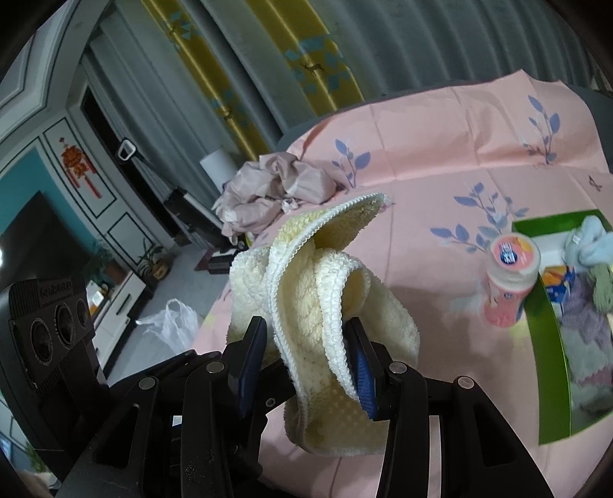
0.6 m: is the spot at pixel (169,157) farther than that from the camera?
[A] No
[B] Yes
B
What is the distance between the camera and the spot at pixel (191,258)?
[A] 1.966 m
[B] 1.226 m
A
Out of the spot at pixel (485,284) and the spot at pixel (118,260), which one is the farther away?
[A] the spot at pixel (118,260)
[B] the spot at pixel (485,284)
A
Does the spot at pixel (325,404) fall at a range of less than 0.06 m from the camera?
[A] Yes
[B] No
B
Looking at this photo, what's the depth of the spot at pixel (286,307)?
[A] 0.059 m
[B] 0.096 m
B
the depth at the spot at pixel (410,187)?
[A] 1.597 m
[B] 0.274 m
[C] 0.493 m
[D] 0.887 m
C
